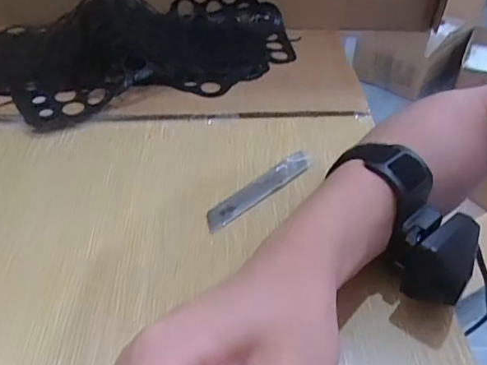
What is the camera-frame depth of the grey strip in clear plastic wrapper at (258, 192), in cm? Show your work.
Edges: (207, 225), (308, 155)
Actual span parallel to the image plane: about 9.2 cm
Span in the image = sqrt((308 - 207)^2 + (225 - 155)^2) = 123 px
Focal length: about 480 px
Distance from the camera = focal length * actual span / span in the image = 480 * 9.2 / 123 = 35.9 cm
